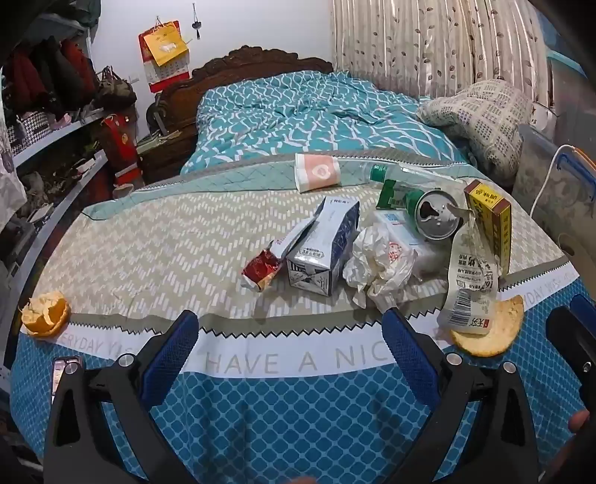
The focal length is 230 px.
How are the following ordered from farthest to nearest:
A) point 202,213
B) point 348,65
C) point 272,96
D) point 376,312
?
point 348,65 → point 272,96 → point 202,213 → point 376,312

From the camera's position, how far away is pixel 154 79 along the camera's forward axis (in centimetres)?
128.8

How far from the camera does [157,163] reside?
144.7cm

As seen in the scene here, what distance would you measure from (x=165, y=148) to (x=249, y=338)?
1727mm

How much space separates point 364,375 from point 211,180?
1.500ft

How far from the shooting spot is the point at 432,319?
0.630 feet

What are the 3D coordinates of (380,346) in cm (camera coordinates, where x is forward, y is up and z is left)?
(18.1, -8.7, -8.0)

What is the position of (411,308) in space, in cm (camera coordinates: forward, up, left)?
(20.6, -5.9, -12.3)

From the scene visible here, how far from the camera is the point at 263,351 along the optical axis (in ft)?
0.625

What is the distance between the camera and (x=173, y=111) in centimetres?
153.4

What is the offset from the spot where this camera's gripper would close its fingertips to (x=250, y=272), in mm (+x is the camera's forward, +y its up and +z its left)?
(78, 14, 38)

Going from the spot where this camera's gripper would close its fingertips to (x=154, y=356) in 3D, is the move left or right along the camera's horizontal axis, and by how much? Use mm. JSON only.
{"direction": "left", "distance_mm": 52}

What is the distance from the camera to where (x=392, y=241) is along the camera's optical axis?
233mm

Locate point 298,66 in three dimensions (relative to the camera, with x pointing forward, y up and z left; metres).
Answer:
(1.633, 1.731, -0.064)

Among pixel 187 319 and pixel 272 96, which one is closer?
pixel 187 319

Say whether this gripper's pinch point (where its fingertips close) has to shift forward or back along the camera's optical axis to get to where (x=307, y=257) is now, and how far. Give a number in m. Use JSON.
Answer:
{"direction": "forward", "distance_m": 0.079}

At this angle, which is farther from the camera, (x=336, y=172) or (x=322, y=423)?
(x=336, y=172)

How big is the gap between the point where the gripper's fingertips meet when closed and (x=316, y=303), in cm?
10.0

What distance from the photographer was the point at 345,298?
0.227 m

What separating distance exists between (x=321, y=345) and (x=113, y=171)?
196.3 cm

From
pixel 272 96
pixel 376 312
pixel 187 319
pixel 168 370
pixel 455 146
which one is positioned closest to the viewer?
pixel 168 370

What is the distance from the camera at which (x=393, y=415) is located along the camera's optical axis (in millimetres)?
134

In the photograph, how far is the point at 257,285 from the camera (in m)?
0.204

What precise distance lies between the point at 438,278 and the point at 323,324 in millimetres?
148

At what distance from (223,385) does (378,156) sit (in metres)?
0.521

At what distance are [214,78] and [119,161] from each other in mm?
1053

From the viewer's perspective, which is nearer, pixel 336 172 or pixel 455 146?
pixel 336 172
